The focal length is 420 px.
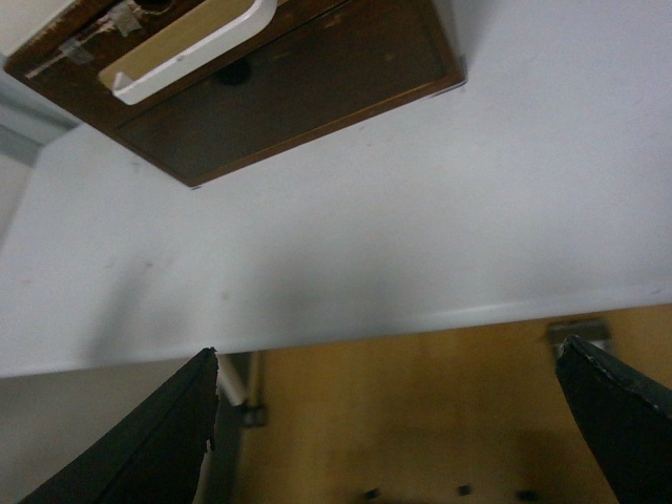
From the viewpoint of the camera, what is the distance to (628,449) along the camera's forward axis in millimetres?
75

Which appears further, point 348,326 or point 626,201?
point 348,326

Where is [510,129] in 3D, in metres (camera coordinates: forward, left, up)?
(0.328, -0.137, 0.100)

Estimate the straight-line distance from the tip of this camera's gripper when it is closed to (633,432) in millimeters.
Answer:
53

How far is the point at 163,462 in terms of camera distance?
7.6 cm

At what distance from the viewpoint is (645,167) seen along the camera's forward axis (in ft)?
0.883

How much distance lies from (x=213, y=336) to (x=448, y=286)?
0.234 m

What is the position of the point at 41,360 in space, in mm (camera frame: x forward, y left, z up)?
(541, 385, -135)

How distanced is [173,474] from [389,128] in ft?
1.163

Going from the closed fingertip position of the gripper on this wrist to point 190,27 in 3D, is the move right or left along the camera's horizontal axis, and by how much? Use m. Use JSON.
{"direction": "left", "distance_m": 0.115}

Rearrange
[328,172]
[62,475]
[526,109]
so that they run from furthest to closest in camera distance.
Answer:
[328,172], [526,109], [62,475]

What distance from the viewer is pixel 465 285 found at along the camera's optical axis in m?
0.299

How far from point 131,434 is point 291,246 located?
330 mm

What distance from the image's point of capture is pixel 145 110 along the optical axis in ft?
1.282

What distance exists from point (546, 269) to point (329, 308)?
16.8 cm

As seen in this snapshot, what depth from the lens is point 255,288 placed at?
1.325 ft

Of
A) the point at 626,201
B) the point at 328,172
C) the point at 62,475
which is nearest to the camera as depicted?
the point at 62,475

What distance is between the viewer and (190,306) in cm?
44.1

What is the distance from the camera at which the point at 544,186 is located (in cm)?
29.8

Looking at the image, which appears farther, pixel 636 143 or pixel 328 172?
pixel 328 172

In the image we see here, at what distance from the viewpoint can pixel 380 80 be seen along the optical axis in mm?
363

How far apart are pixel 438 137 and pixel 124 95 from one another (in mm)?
267

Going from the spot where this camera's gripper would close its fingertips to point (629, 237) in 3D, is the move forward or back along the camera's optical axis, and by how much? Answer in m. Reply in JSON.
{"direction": "forward", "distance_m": 0.157}

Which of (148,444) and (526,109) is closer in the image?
(148,444)

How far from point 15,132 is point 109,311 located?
501mm

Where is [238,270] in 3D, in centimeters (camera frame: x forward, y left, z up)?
(42.4, 9.9, -1.4)

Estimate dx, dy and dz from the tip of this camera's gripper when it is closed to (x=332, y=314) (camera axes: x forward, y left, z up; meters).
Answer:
(0.248, 0.011, -0.025)
